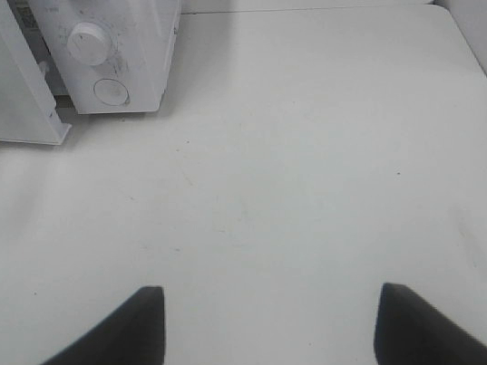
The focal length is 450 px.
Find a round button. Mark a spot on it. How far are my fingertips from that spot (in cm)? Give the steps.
Where the fingertips would meet: at (270, 317), depth: about 12.0 cm
Round button: at (90, 44), depth: about 43.2 cm
Ahead = object depth - fingertip depth = 43.2 - 12.0 = 31.2 cm
Right of the fingertips: about -17.0 cm
Down from the fingertips: about -17.8 cm
Straight-line distance = sqrt(ahead^2 + right^2 + down^2) = sqrt(31.2^2 + (-17.0)^2 + (-17.8)^2) = 39.7 cm
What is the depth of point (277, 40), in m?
0.646
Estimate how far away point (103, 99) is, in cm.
50.3
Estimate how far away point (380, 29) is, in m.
0.662
